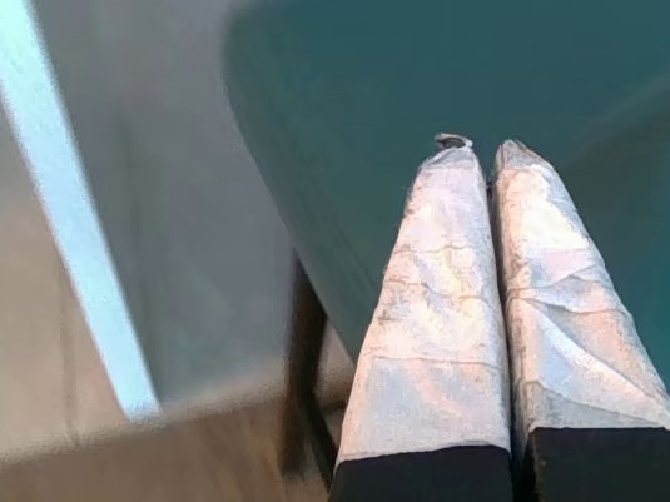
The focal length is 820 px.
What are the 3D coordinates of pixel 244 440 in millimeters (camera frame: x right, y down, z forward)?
(-102, 222, 980)

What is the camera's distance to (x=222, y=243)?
1197 millimetres

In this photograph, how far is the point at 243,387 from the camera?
40.60 inches

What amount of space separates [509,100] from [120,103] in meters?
1.12

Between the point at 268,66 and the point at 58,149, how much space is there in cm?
33.0

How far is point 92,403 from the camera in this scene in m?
1.02

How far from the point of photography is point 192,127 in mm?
1378

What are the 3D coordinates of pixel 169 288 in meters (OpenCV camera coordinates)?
(-0.221, 0.050, 1.142)

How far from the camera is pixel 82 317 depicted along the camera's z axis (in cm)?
111.0

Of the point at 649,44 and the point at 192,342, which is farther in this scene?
the point at 192,342

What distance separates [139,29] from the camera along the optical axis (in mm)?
1584

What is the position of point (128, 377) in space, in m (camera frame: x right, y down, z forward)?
(-0.231, 0.143, 0.959)

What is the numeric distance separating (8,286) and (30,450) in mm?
268

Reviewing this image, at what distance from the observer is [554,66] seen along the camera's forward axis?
1.419 ft

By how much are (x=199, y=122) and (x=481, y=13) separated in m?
0.97

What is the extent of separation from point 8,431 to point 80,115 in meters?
0.42

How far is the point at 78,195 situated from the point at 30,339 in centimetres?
40.3

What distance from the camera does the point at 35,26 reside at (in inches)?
24.88

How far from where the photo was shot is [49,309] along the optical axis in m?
1.12
